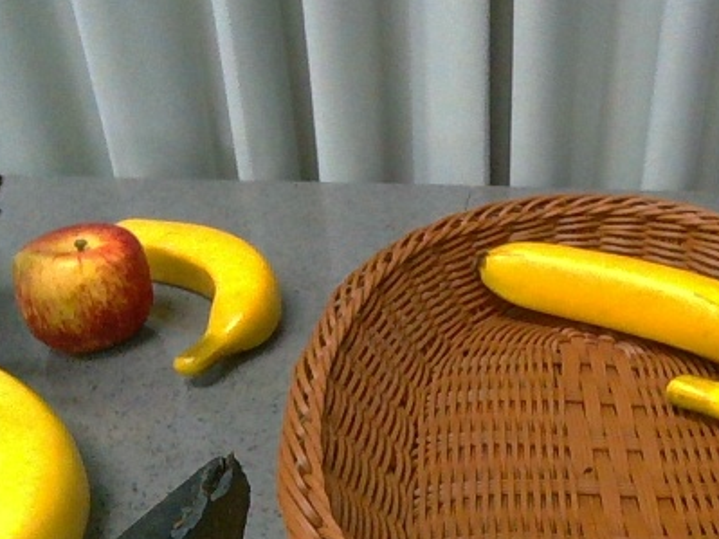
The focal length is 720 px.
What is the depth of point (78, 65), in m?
0.651
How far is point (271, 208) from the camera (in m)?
0.592
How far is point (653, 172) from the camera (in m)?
0.634
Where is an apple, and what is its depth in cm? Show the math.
Position in the image: (81, 276)
Opposite edges: (68, 226), (99, 348)
Apparent size = √((99 − 68)² + (348 − 226)²) = 126 px
Actual size ≈ 7.1 cm
Depth = focal length × actual size / apparent size = 720 × 7.1 / 126 = 40.6 cm
